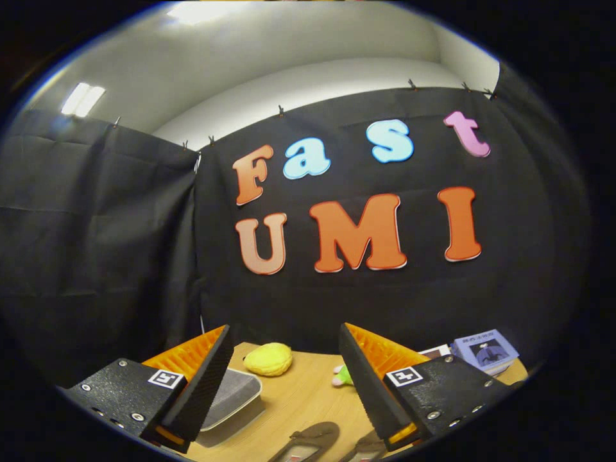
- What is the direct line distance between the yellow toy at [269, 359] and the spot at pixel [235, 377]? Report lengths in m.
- 0.222 m
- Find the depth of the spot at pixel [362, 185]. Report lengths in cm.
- 83.6 cm
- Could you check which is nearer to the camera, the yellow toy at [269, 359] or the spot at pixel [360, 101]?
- The yellow toy at [269, 359]
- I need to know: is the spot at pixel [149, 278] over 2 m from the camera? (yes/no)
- No
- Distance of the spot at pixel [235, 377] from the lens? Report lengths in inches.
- 13.3 in
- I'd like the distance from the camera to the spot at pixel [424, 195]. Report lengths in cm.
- 72.2 cm
